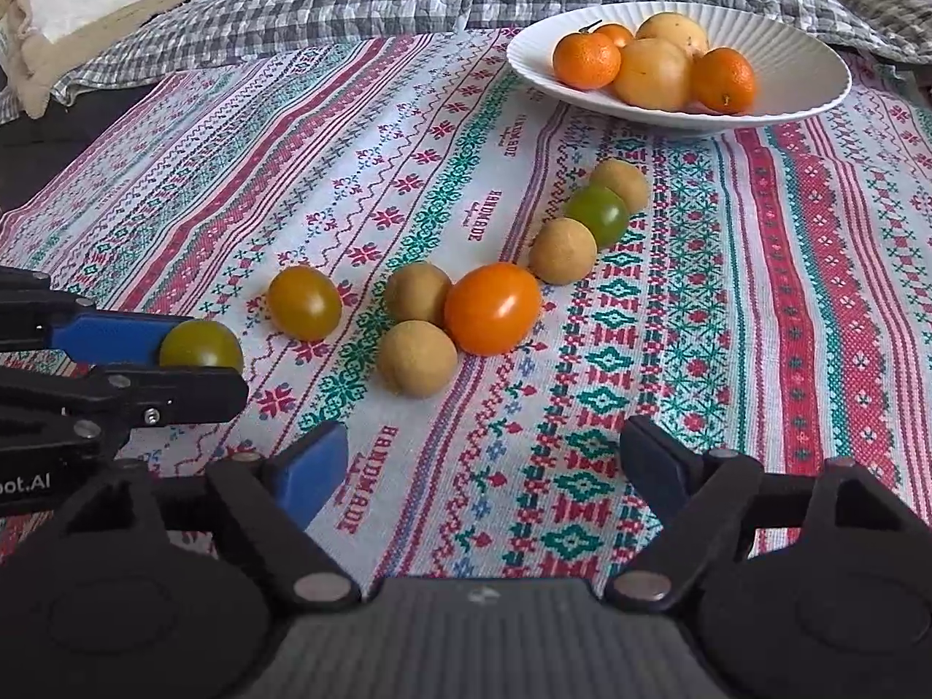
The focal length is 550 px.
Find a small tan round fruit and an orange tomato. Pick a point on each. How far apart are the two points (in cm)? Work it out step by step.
Small tan round fruit: pixel (418, 355), depth ≈ 17.8 cm
Orange tomato: pixel (495, 306), depth ≈ 18.4 cm
Offset in the image plane ≈ 3.0 cm
Depth offset = 18.4 − 17.8 = 0.6 cm
Straight-line distance = √(offset in the image plane² + depth offset²) = √(3.0² + 0.6²) = 3.1 cm
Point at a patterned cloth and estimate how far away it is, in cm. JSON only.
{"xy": [819, 286], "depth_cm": 18.9}
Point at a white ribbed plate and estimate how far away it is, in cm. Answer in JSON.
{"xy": [803, 79], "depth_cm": 26.6}
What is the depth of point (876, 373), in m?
0.157
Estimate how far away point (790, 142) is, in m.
0.267
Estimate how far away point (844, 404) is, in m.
0.154
